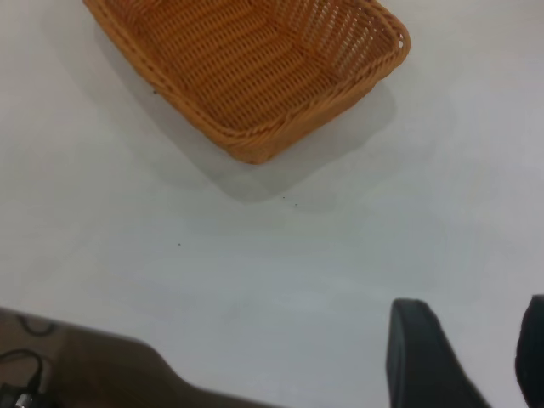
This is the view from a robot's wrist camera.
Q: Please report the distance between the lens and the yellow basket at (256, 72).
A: 528mm.
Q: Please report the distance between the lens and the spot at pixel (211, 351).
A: 415mm.
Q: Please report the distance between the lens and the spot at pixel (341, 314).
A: 427mm.
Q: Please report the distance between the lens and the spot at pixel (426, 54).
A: 547mm.
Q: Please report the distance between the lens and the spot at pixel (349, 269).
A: 444mm.
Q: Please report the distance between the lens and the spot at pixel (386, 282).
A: 438mm.
